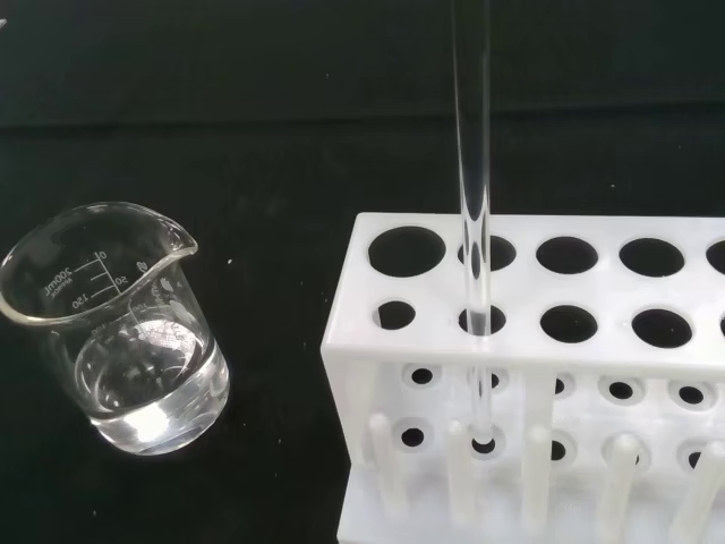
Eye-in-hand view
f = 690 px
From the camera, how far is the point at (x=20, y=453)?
Roughly 33.0 centimeters from the viewpoint.

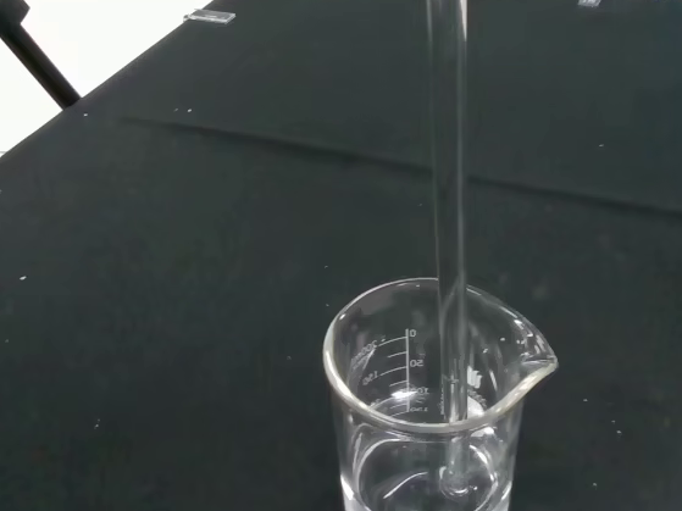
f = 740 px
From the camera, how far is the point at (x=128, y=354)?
Roughly 38.3 centimeters from the viewpoint.

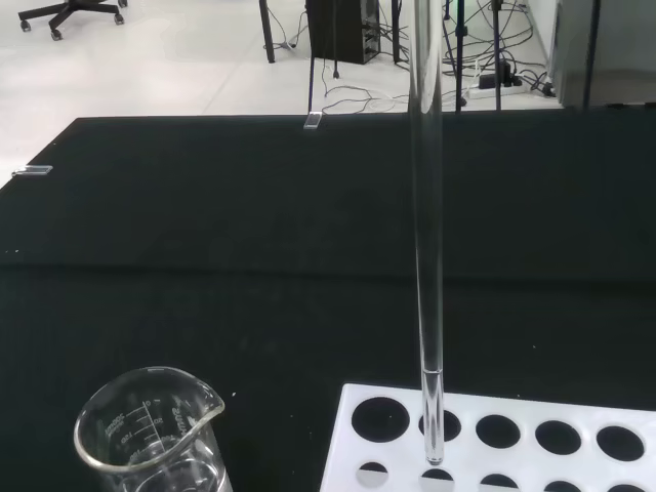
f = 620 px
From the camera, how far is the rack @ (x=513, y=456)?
Roughly 30.4 centimeters from the viewpoint.

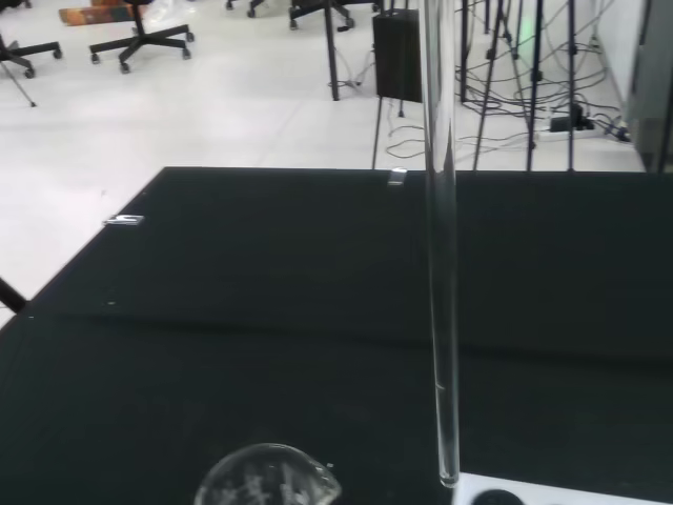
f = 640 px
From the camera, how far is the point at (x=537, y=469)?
Roughly 45.7 centimeters from the viewpoint.

